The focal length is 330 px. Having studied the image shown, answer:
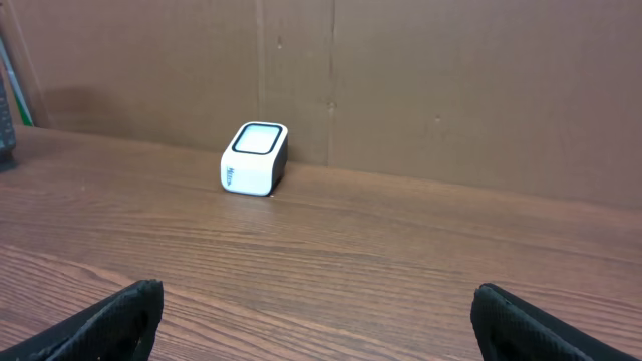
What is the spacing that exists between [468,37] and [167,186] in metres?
0.546

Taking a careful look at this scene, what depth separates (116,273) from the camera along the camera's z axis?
0.361m

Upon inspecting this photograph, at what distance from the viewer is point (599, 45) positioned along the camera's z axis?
1.497ft

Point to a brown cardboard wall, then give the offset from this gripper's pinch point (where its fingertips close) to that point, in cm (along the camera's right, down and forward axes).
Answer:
(421, 80), offset (17.3, -19.9, 44.6)

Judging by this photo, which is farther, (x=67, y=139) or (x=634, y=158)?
(x=67, y=139)

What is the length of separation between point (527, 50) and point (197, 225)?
0.546m

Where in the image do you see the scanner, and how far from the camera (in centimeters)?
(256, 158), 51.7 centimeters

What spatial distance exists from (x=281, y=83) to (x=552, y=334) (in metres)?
0.601

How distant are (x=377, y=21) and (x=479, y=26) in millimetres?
155

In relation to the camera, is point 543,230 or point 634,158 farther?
point 634,158

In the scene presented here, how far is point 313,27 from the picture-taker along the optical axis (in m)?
0.558

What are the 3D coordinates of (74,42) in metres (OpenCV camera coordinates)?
(-0.545, -0.306, 0.720)

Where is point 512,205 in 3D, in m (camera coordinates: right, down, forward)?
(0.316, 0.042, 0.527)

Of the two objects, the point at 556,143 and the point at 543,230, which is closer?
the point at 543,230

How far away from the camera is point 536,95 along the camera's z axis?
0.501m

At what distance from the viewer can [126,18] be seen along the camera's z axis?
0.658 metres

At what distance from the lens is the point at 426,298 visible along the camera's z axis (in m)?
0.341

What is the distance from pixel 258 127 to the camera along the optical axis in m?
0.577

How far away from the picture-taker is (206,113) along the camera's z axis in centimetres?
69.1
